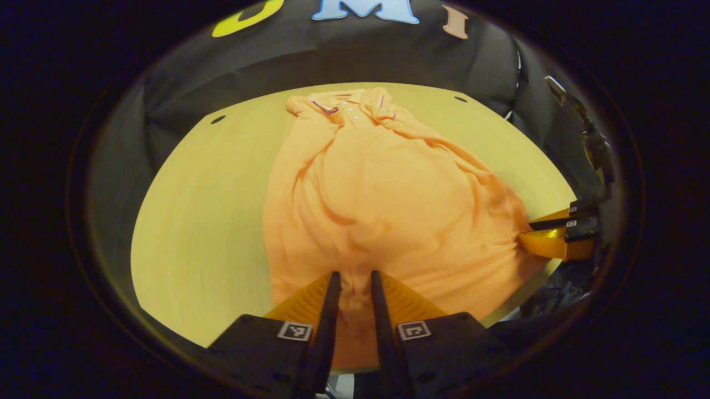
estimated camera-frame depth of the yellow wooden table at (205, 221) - 180 mm
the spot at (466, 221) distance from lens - 181 mm
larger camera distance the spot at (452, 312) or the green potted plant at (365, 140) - green potted plant not found
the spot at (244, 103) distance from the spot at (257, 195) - 566 mm
